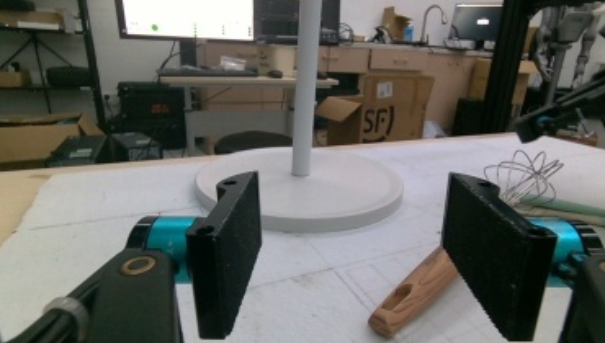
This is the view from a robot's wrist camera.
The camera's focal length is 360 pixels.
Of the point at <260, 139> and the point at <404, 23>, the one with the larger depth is the point at <404, 23>.
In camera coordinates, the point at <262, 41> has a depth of 191 centimeters.
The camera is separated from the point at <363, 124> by 183 centimeters.
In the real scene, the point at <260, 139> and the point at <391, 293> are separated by 121 centimeters, point to point.
